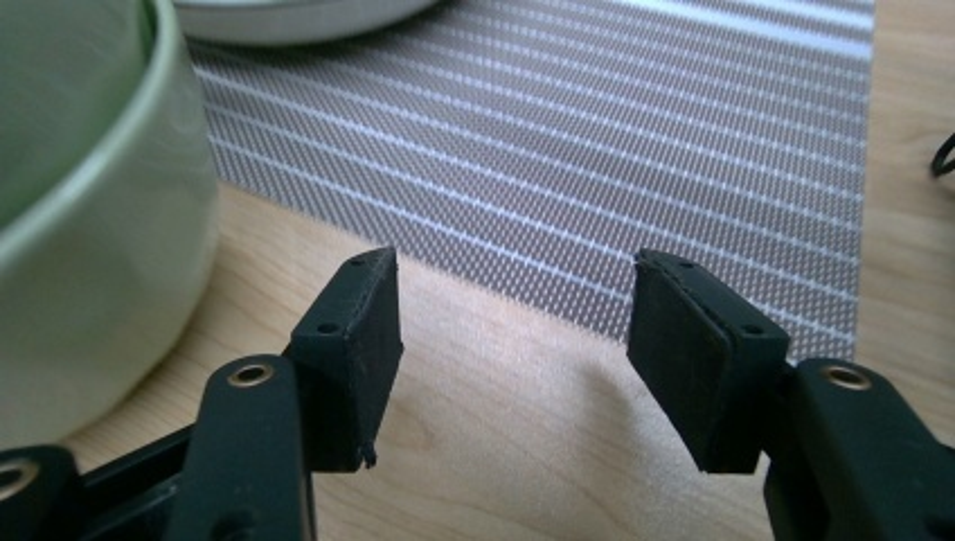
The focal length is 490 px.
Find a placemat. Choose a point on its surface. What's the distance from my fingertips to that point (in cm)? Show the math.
Where the fingertips would meet: pixel (514, 299), depth ≈ 11.2 cm
Placemat: pixel (525, 138), depth ≈ 16.0 cm
Ahead = object depth − fingertip depth = 16.0 − 11.2 = 4.8 cm
Right of the fingertips ≈ 0.7 cm
Down from the fingertips ≈ -5.0 cm
Total distance = √(ahead² + right² + down²) = √(4.8² + 0.7² + (-5.0)²) = 7.0 cm
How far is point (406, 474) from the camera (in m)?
0.105
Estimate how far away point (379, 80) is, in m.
0.177
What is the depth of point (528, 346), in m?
0.121
